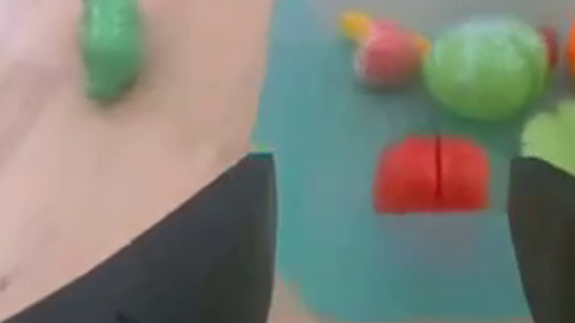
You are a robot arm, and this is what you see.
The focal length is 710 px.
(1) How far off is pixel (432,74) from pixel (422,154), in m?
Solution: 0.063 meters
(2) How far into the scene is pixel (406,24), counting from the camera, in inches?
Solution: 14.2 inches
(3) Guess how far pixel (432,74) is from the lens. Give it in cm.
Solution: 30.0 centimeters
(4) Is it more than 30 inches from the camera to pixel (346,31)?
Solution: no
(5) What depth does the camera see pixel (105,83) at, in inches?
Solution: 13.6 inches
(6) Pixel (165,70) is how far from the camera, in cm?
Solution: 36.7 centimeters
